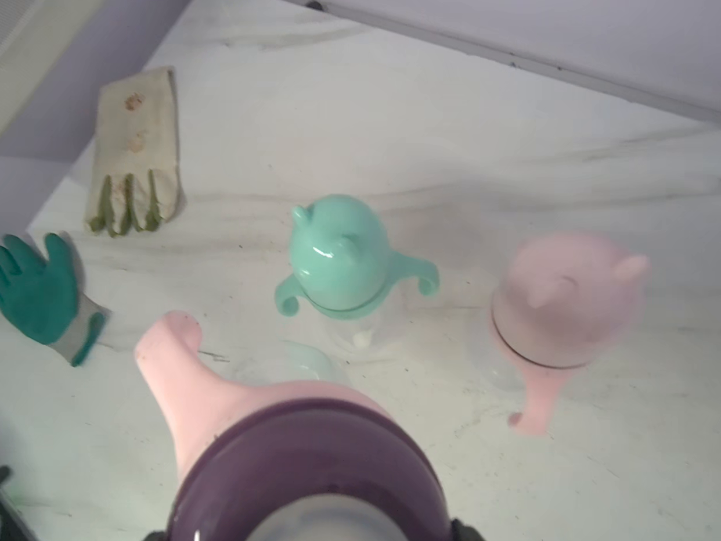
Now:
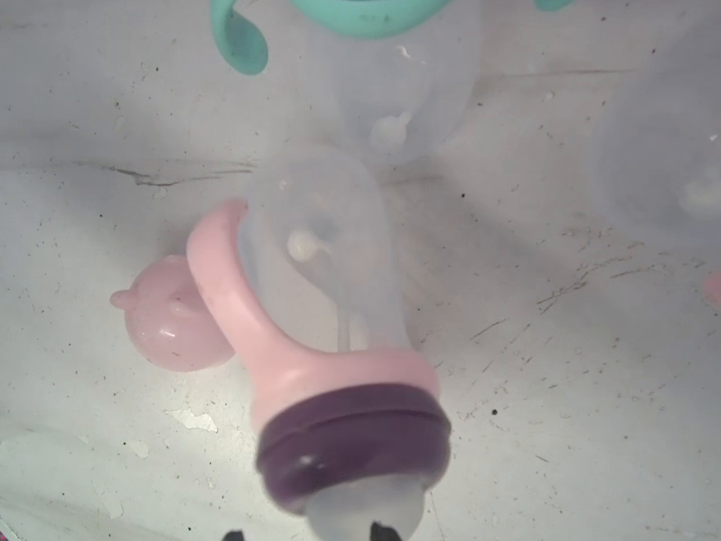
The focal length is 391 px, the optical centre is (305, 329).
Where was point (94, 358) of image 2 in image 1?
[175, 474]
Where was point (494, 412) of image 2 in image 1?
hidden
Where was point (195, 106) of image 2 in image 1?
[252, 318]
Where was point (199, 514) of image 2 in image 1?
out of view
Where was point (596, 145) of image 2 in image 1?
[474, 344]
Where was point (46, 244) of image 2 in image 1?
[150, 397]
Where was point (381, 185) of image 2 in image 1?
[360, 364]
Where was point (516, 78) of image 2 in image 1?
[428, 309]
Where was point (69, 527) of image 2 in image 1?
out of view
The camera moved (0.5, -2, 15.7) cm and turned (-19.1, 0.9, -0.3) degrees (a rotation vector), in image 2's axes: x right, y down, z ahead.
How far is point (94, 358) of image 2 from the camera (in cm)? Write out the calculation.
Same point in image 1: (175, 474)
Lens distortion: small, but non-square pixels can throw off triangulation
Depth by eye ≈ 28.0 cm
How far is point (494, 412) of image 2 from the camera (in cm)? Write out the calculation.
Same point in image 1: hidden, so can't triangulate
Depth by eye ≈ 21.7 cm
